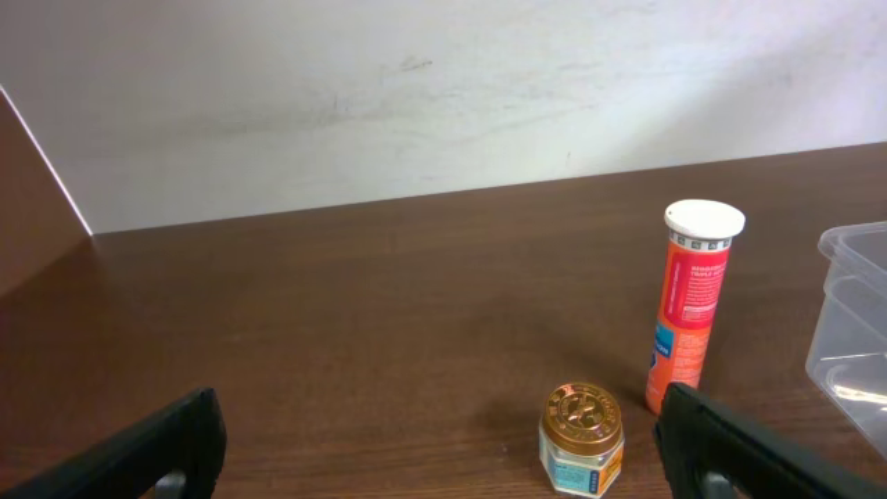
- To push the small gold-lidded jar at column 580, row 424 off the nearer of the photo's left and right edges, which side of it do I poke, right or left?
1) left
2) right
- 1
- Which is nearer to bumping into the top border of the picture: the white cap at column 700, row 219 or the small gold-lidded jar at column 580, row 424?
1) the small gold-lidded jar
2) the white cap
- 2
